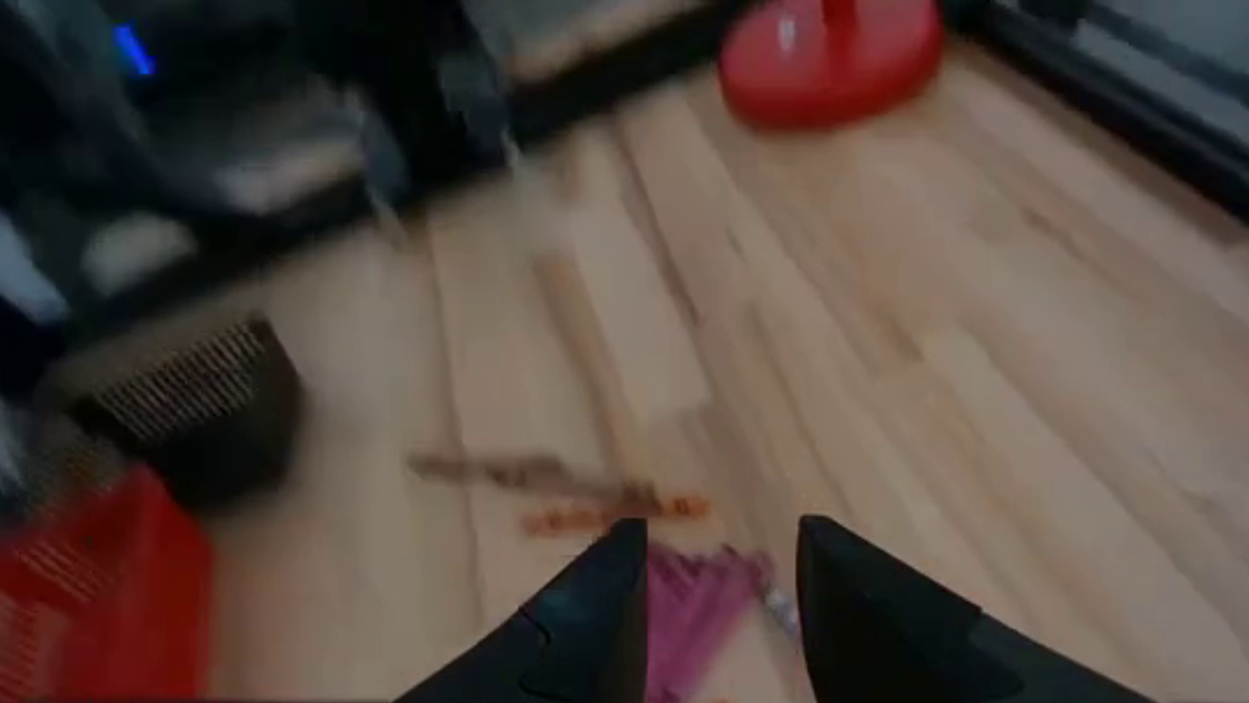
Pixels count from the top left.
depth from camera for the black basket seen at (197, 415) 47.0 centimetres
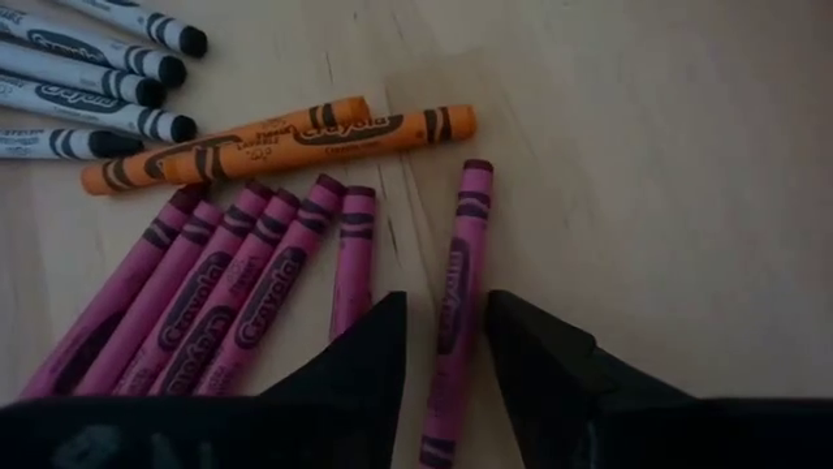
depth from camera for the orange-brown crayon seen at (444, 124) 11.3 centimetres
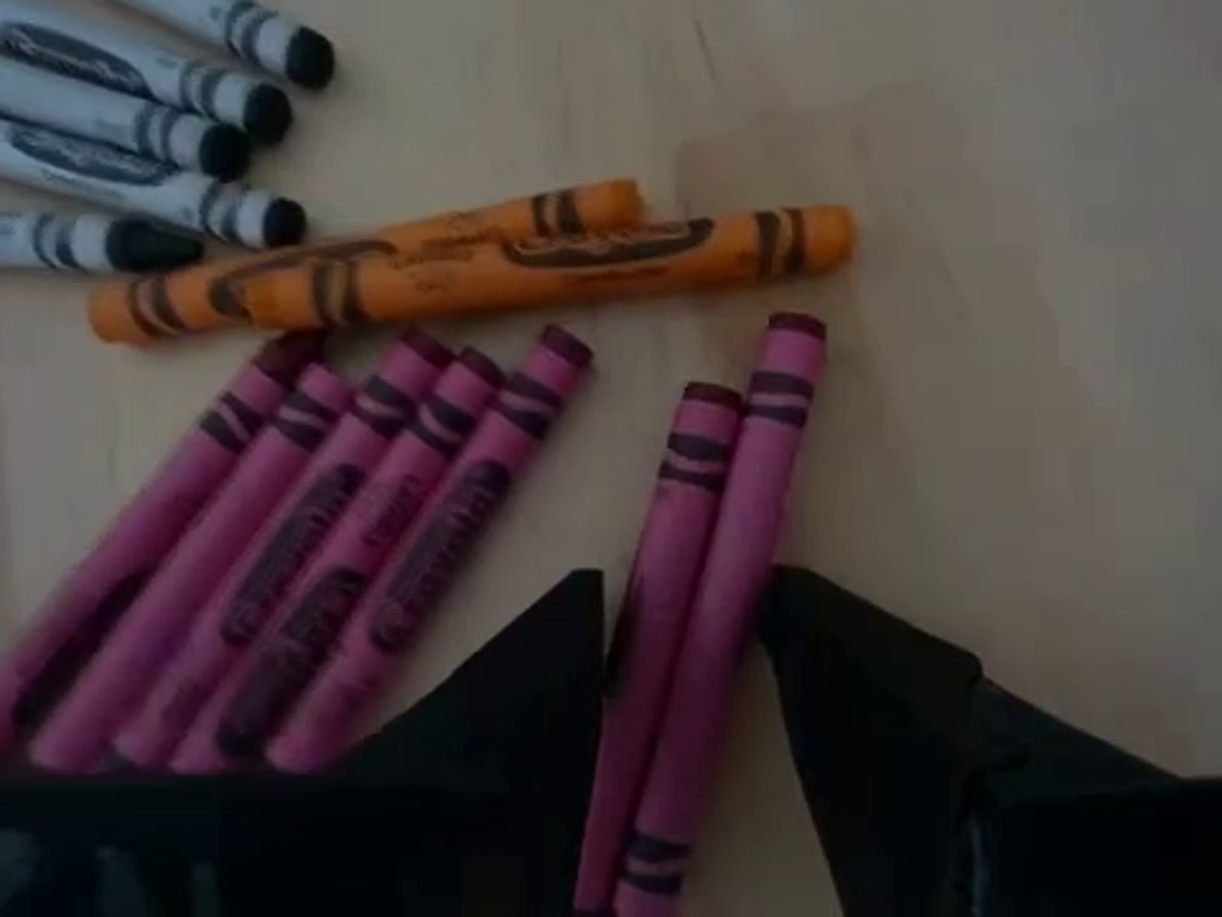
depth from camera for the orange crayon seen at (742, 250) 11.5 centimetres
